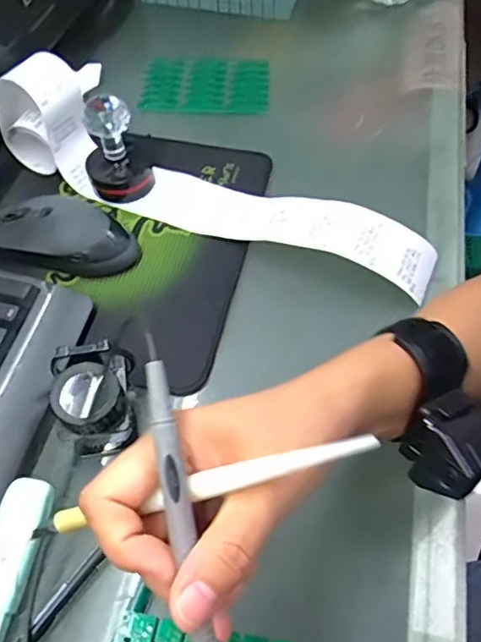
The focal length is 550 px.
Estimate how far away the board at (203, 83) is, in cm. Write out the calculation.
Endpoints: (143, 85), (269, 87)
True span: about 12.8 cm
Apparent span = sqrt((269 - 143)^2 + (87 - 85)^2) = 126 px
Depth = focal length * true span / apparent span = 550 * 12.8 / 126 = 55.9 cm
